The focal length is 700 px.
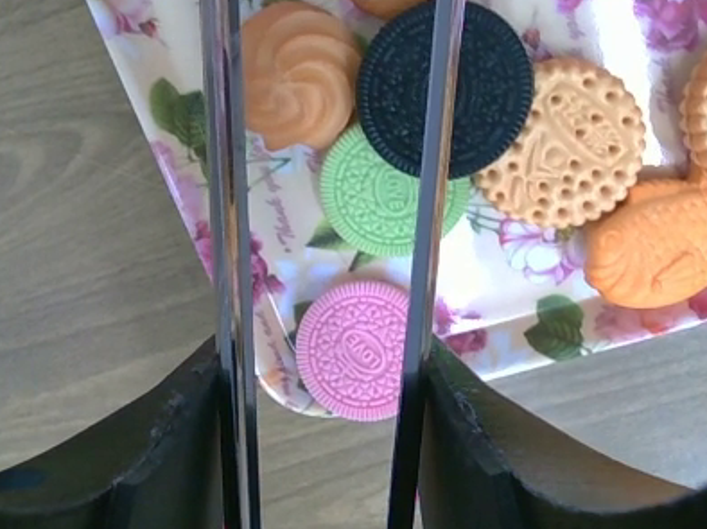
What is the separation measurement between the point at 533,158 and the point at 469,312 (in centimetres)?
5.7

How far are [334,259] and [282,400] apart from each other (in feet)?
0.162

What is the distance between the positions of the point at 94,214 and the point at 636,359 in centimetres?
18.6

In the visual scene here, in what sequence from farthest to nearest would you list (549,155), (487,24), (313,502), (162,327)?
(313,502)
(162,327)
(549,155)
(487,24)

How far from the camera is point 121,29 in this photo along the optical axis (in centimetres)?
19.3

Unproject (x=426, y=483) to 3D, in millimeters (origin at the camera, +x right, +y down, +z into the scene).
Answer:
(13, 40, 130)

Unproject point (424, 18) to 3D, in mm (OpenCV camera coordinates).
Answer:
(18, -62, 177)

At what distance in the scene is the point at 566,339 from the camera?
0.221 metres

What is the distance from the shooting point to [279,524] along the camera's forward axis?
27.2 centimetres

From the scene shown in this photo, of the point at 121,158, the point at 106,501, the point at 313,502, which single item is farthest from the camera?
the point at 313,502

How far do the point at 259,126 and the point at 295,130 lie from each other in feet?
0.036

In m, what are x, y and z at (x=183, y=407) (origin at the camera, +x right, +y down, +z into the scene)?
(-0.025, 0.021, 0.101)

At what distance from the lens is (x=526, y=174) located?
19.9 cm

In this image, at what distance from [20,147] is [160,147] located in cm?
5.4

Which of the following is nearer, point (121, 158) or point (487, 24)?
point (487, 24)

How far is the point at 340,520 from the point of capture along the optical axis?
10.60 inches

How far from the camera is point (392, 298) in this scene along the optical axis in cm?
21.9

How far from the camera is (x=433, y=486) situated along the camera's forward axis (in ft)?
0.394

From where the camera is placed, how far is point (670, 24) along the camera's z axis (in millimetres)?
193

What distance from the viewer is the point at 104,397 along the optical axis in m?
0.254

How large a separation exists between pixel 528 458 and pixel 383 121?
0.120 metres

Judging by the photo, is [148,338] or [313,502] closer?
[148,338]

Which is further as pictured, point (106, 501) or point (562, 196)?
point (562, 196)
